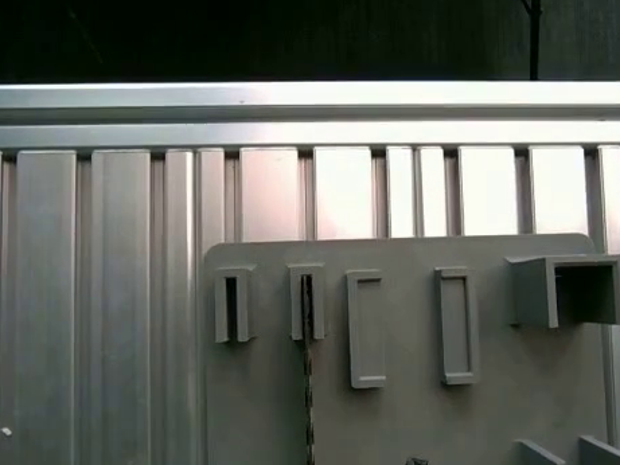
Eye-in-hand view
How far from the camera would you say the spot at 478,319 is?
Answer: Looks like 27.7 centimetres.
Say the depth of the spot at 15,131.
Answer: Around 28.7 centimetres.
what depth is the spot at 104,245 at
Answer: Depth: 28.2 centimetres.
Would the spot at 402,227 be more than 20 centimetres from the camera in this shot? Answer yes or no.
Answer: Yes.
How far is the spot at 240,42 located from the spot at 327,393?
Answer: Roughly 101.2 centimetres.
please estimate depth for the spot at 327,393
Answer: Close to 27.0 centimetres.
